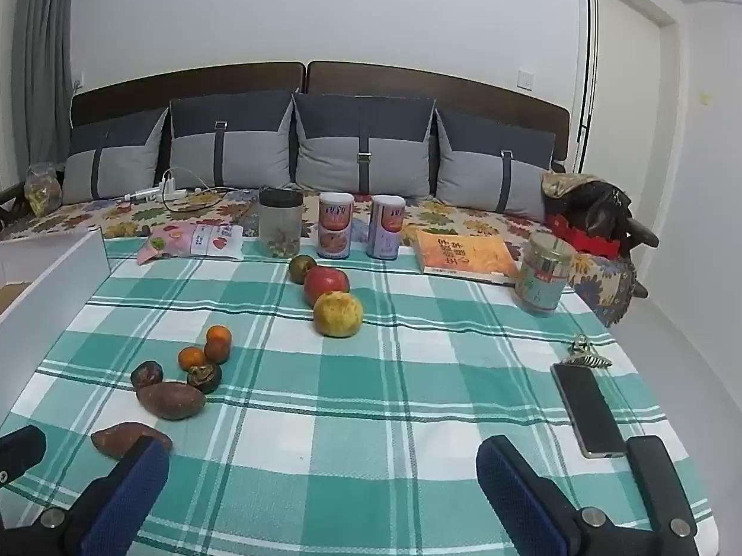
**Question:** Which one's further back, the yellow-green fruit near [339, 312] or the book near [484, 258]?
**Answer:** The book, by depth.

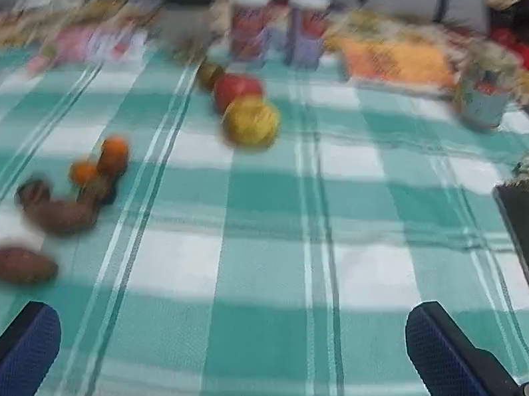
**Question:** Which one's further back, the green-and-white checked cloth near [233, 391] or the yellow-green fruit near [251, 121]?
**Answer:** The yellow-green fruit, by depth.

